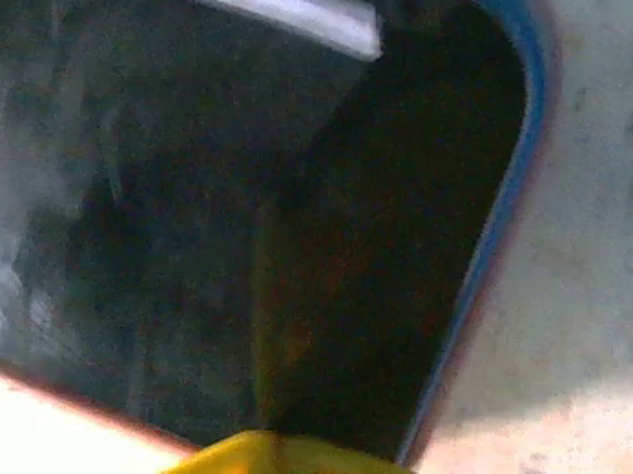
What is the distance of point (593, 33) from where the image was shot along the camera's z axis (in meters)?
0.06

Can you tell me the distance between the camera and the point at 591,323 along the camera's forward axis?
0.255 feet

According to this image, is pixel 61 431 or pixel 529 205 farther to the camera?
pixel 61 431

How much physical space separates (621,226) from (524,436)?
30 mm

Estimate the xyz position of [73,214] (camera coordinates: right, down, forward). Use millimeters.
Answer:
(-29, -3, 84)

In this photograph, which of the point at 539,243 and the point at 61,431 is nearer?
the point at 539,243

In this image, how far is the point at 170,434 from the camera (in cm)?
9.9

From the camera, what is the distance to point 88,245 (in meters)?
0.09

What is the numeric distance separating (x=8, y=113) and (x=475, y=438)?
0.223 feet

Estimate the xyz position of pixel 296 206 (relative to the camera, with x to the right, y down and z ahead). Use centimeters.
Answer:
(-0.2, -0.3, 7.6)

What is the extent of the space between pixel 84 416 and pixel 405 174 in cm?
6.1

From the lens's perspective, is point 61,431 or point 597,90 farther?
point 61,431

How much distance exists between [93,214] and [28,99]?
0.050ft

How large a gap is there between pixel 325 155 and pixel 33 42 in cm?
3.4

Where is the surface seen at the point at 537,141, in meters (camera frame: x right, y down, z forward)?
(0.021, -0.009, 0.069)

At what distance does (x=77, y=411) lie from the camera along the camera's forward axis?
102mm

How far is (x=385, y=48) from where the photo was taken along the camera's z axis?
67 mm

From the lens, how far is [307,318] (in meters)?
0.08

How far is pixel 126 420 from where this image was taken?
100 millimetres

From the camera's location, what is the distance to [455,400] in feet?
0.28
